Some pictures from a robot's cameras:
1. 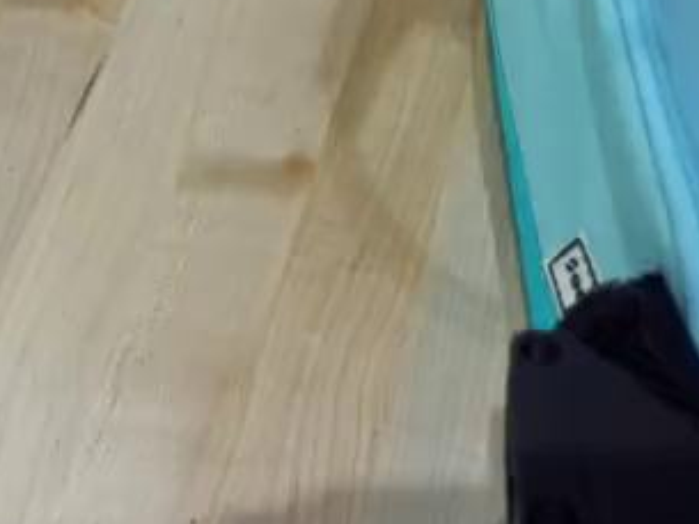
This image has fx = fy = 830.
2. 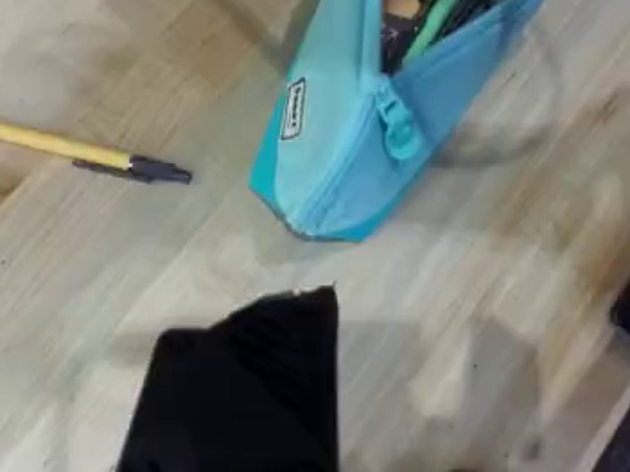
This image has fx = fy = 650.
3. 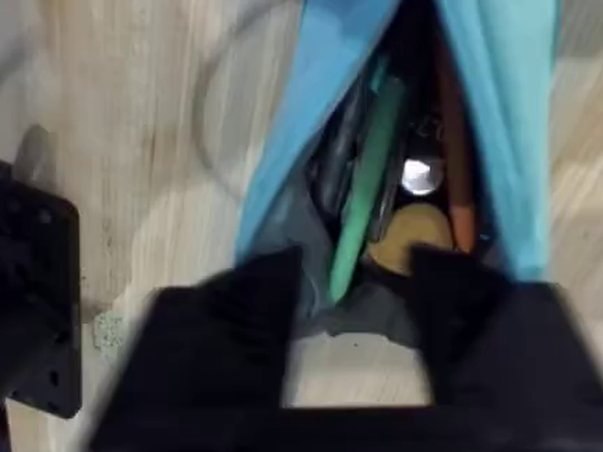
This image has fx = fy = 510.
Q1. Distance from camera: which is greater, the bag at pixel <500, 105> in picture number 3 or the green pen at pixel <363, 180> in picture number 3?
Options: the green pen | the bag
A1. the green pen

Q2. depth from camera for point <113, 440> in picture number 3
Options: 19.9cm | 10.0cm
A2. 10.0cm

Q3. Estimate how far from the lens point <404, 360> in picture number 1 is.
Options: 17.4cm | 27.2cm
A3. 27.2cm

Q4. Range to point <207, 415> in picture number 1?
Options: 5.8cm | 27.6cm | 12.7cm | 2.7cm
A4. 27.6cm

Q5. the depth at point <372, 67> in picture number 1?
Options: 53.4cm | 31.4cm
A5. 31.4cm

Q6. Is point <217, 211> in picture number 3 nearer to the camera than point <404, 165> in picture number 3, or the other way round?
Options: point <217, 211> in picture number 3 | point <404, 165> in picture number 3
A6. point <404, 165> in picture number 3

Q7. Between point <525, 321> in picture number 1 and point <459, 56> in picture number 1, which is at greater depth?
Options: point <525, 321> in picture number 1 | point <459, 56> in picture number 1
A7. point <459, 56> in picture number 1

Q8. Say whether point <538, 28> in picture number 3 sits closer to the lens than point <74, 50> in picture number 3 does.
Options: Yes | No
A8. Yes

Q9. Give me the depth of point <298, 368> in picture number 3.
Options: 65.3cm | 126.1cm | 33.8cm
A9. 33.8cm

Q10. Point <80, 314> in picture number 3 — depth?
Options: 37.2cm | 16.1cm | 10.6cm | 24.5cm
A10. 37.2cm

